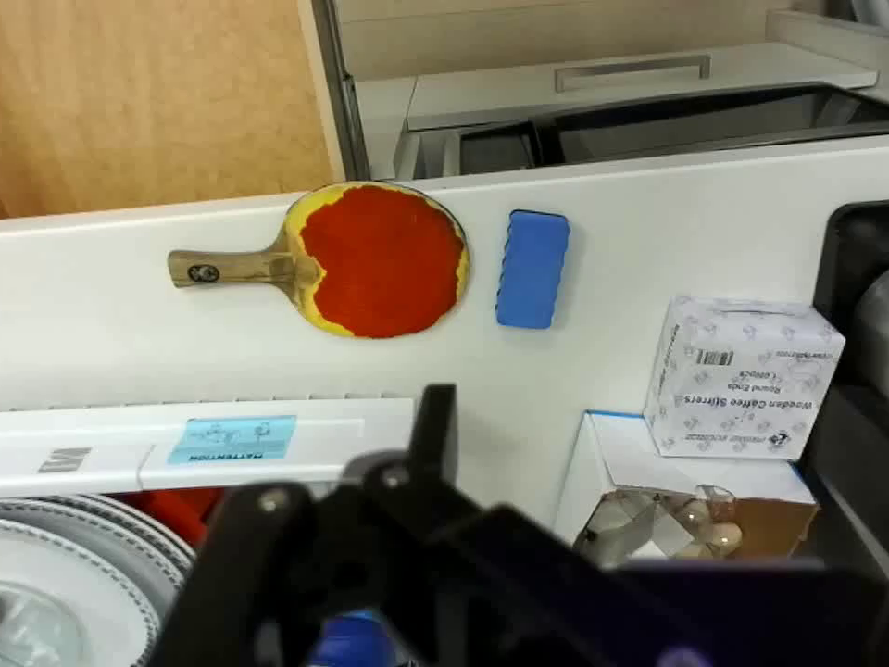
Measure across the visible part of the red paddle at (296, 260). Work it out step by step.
Physical span: about 24.8 cm
Edge pixels: (168, 260), (469, 260)
Span in the image = 469 - 168 = 301 px
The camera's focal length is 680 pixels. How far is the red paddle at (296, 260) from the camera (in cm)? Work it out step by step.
Depth = focal length * physical span / span in the image = 680 * 24.8 / 301 = 56.0 cm
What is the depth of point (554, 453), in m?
0.750
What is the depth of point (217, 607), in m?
0.085
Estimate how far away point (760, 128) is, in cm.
86.6
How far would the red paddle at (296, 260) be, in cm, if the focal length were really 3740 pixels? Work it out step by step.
Depth = focal length * physical span / span in the image = 3740 * 24.8 / 301 = 308.1 cm
